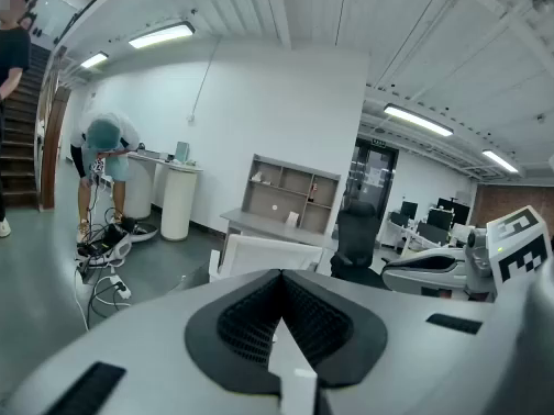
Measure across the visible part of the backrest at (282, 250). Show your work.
Real size: about 44.7 cm
Edge pixels: (226, 256), (319, 247)
Size in the image = sqrt((319 - 226)^2 + (256 - 247)^2) = 93 px
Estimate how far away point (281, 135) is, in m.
1.723
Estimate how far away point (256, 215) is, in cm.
167.1
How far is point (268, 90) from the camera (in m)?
1.718
